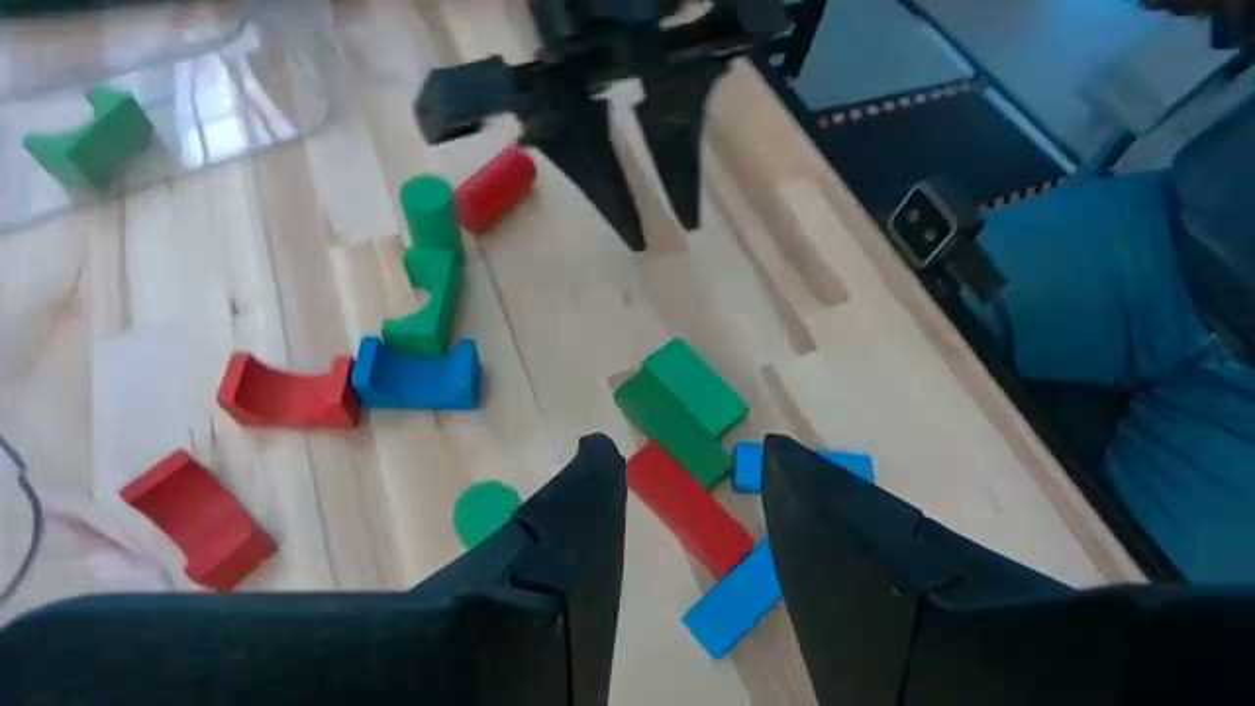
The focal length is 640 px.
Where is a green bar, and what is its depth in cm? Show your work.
Location: (648, 403)
Edges: (625, 383), (722, 477)
Span in pixels = √((722 - 625)² + (477 - 383)²) = 135 px
Actual span ≈ 7.4 cm
Depth = focal length × actual span / span in pixels = 640 × 7.4 / 135 = 35.1 cm
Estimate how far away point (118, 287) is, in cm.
37.1
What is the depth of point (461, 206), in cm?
40.0
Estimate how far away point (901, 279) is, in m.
0.44
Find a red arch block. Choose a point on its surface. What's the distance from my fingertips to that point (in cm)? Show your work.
Where the fingertips would meet: pixel (692, 470), depth ≈ 11.0 cm
Red arch block: pixel (267, 399), depth ≈ 33.0 cm
Ahead = object depth - fingertip depth = 33.0 - 11.0 = 22.0 cm
Right of the fingertips ≈ -20.1 cm
Down from the fingertips ≈ 0.2 cm
Distance = √(ahead² + right² + down²) = √(22.0² + (-20.1)² + 0.2²) = 29.8 cm
